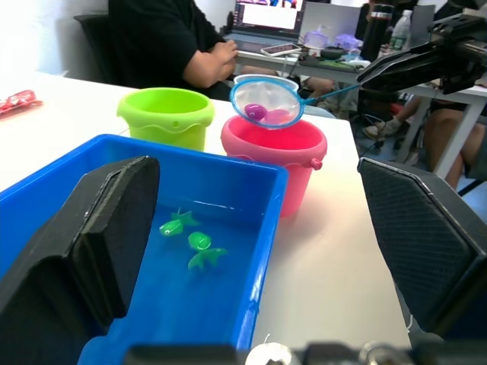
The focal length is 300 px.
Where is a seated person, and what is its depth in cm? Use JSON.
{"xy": [176, 42], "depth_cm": 90.7}
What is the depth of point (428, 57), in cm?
25.8
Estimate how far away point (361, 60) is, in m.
1.153
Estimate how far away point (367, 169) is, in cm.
9.5
